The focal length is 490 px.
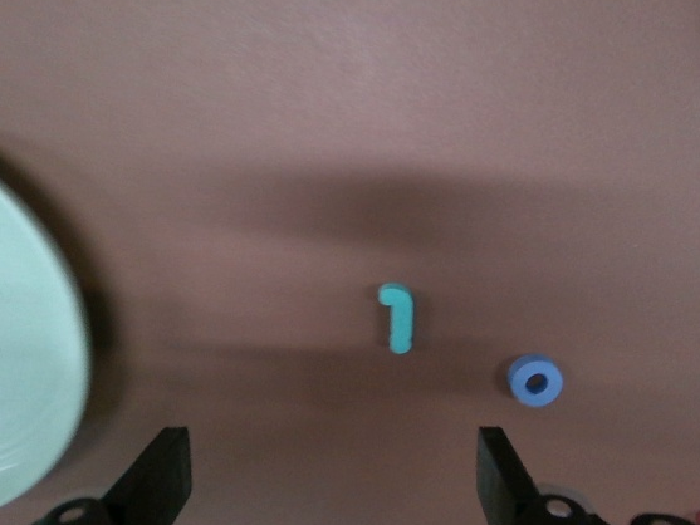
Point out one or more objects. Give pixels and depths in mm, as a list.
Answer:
- green plate (11,384): 243 mm

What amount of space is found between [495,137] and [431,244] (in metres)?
0.06

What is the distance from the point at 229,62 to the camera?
204 mm

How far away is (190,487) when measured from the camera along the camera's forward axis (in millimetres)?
153

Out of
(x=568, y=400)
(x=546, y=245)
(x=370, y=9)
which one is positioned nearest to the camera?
(x=370, y=9)

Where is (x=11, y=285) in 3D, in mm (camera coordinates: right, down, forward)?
(-156, 11, 229)

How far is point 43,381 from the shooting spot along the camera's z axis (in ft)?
0.79

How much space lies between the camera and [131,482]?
0.391ft

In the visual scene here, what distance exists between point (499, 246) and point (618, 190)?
0.190 feet

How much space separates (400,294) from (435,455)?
9.4 cm

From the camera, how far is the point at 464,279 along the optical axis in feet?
0.74

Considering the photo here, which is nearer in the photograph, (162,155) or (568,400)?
(162,155)

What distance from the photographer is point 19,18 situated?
0.665ft

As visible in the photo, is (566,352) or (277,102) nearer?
(277,102)

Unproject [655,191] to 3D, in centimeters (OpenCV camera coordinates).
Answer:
(13.6, -3.2, 21.1)

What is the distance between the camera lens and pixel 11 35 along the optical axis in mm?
205

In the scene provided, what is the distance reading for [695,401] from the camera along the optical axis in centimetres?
23.9

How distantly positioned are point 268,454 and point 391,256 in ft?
0.41
